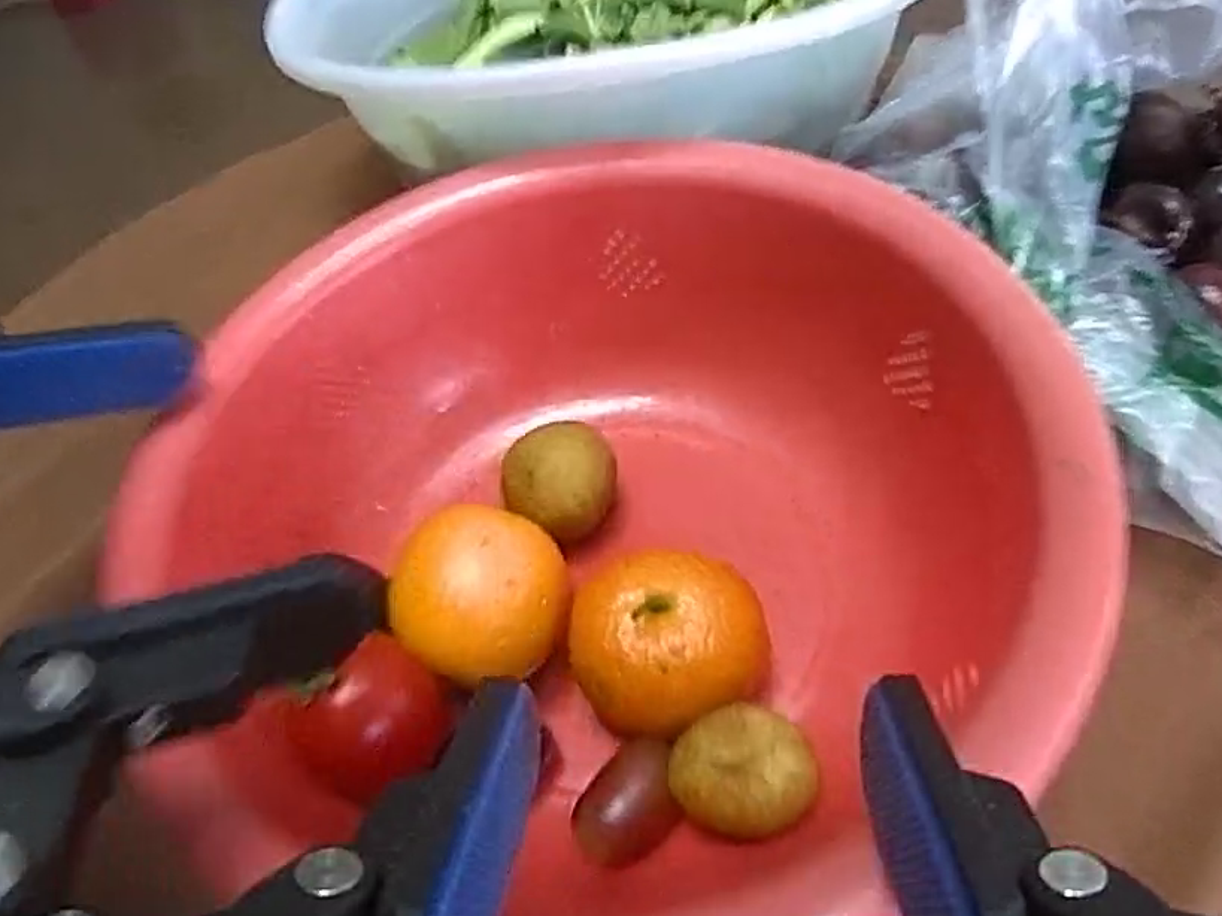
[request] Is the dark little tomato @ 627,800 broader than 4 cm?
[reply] No
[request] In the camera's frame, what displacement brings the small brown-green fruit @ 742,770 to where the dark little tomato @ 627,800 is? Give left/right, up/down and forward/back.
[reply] Left 2.1 cm, down 0.9 cm and forward 0.8 cm
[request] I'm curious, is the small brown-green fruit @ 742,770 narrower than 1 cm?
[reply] No
